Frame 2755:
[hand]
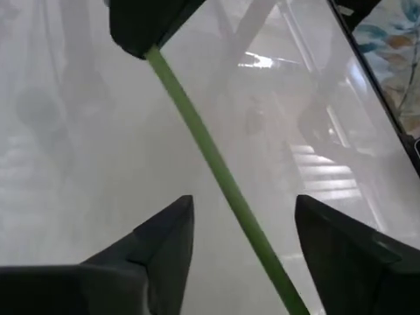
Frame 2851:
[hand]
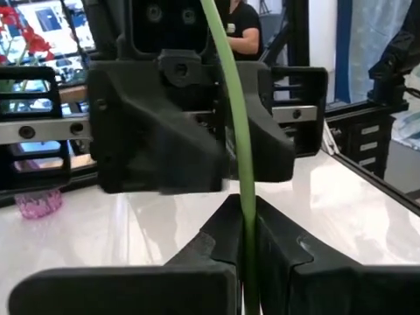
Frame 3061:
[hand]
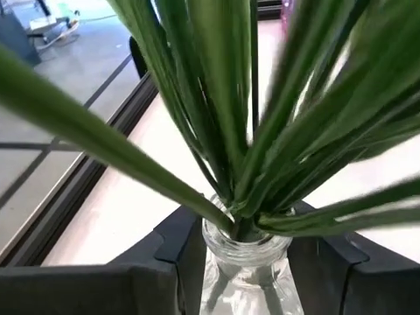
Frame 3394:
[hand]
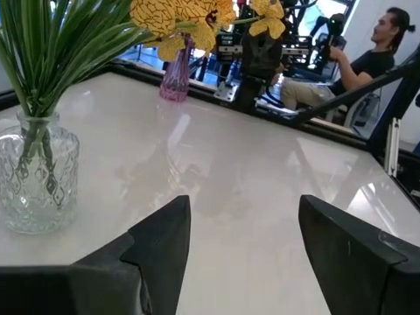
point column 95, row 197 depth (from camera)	0.324 m
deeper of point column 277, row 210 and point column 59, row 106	point column 59, row 106
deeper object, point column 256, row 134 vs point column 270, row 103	point column 270, row 103
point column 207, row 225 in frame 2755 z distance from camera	0.167 m
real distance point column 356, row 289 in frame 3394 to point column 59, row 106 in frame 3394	0.531 m
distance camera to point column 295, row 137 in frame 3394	0.684 m
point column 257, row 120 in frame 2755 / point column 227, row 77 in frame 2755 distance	0.045 m
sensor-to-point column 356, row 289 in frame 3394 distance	0.068 m
